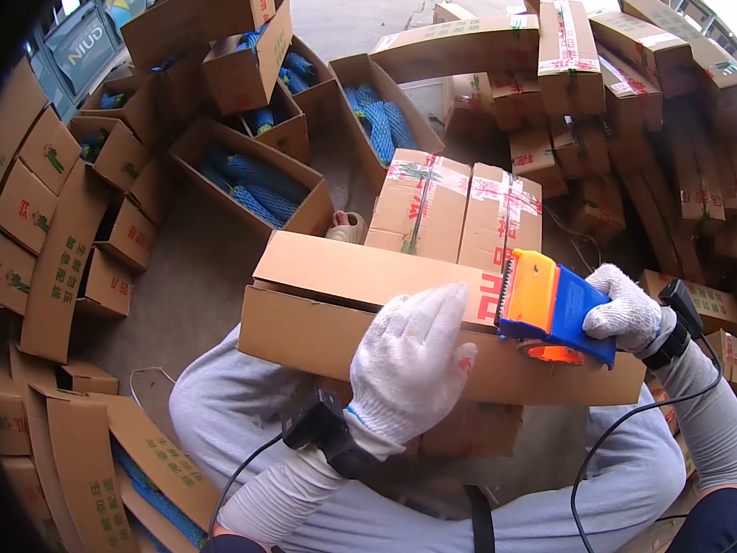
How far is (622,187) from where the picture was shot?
0.65m

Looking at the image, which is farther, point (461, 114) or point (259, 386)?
point (461, 114)

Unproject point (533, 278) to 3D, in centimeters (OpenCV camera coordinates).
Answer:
(11.6, 0.1, 19.1)

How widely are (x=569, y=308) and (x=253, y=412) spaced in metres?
0.46

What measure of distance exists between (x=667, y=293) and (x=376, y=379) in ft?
1.06

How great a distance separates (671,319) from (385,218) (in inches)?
17.59

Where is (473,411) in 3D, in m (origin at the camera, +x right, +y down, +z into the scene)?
(0.149, 0.202, 0.396)

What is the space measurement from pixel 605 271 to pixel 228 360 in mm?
517

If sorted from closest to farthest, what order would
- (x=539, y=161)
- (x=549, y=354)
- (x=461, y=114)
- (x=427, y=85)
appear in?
(x=549, y=354), (x=539, y=161), (x=461, y=114), (x=427, y=85)

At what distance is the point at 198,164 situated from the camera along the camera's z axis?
0.76m

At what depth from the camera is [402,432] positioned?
9.68 inches

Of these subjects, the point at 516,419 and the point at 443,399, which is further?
the point at 516,419

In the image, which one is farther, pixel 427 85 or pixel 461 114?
pixel 427 85

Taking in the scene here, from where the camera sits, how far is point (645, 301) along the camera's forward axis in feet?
0.61

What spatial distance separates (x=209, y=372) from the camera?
396 mm

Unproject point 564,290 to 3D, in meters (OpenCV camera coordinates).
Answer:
(0.148, 0.011, 0.195)

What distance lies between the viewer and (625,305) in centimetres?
18.6

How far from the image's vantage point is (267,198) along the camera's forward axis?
0.71 metres

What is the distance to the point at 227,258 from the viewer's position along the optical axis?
0.79 metres

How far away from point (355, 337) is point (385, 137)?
24.44 inches

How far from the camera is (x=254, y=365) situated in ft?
1.50

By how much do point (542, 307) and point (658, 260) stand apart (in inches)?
34.83

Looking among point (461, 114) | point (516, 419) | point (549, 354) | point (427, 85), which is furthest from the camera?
point (427, 85)
